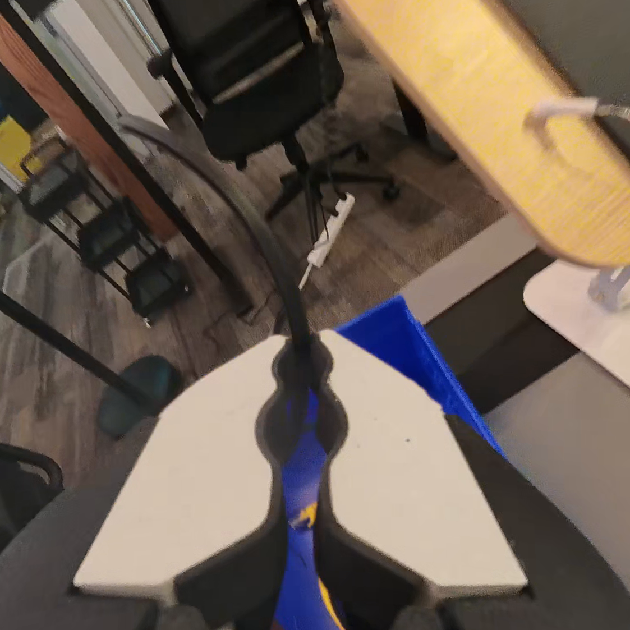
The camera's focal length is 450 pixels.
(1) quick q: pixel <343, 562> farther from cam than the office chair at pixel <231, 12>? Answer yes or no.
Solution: No.
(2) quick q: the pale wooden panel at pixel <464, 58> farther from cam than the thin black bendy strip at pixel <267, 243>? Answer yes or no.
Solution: Yes.
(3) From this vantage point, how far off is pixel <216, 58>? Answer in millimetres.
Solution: 1790 mm.
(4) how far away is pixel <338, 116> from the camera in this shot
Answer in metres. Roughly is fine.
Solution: 2.65 m.
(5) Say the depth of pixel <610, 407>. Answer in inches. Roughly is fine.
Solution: 14 in.
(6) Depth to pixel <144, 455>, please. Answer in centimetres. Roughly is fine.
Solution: 8 cm.
